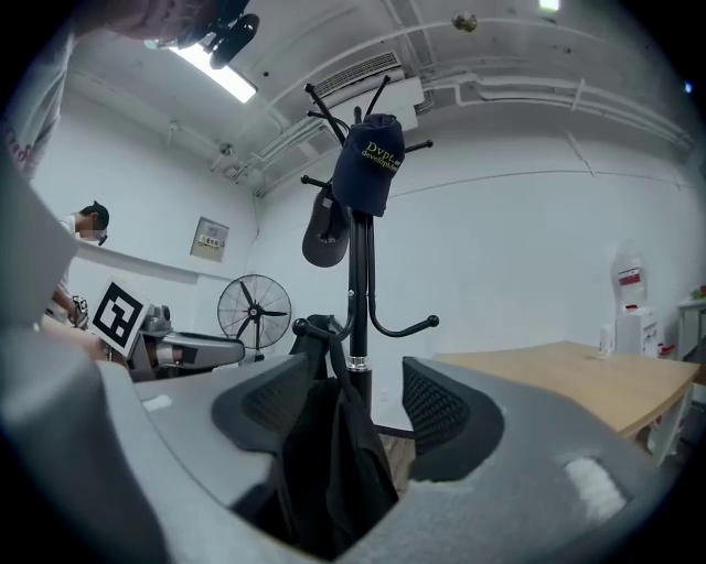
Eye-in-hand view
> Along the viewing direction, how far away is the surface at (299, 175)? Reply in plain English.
Roughly 221.5 centimetres.
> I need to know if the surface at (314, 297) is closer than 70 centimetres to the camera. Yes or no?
no
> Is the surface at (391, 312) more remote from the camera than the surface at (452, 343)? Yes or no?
yes
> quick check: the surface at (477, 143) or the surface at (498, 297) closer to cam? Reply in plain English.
The surface at (498, 297).
